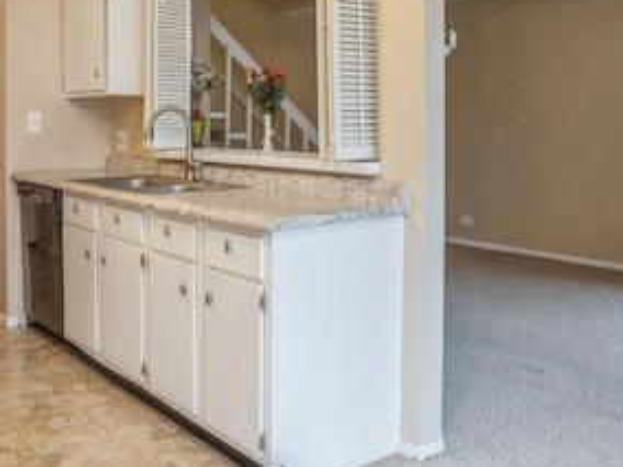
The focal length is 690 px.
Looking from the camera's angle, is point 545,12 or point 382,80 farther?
point 545,12

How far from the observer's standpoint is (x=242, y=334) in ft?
7.89

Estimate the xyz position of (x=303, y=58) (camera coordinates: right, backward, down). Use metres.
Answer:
(-0.04, -3.03, -0.76)

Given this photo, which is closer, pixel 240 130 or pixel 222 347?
pixel 222 347

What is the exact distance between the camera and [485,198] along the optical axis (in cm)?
743

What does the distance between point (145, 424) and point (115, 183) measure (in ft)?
4.24

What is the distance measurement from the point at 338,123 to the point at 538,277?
396 cm

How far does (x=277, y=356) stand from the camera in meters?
2.34

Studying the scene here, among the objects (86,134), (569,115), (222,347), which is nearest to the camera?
(222,347)

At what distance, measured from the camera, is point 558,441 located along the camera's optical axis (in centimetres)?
301

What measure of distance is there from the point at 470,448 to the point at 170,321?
1216mm

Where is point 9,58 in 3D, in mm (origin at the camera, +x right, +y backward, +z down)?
(-1758, -3753, -1027)

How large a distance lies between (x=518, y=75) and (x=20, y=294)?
511 centimetres

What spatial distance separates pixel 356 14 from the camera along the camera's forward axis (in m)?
2.63

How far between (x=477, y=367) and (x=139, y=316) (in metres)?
1.81

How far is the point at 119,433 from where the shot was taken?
2.70 meters

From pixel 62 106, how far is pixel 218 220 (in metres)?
2.13

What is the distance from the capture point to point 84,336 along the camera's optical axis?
335 centimetres

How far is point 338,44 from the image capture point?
8.54 ft

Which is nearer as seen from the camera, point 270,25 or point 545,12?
point 270,25

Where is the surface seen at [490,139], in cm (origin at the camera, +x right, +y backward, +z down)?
(169, -733, -95)

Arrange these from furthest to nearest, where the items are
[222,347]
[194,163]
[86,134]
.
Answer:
[86,134] → [194,163] → [222,347]

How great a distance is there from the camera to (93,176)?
154 inches
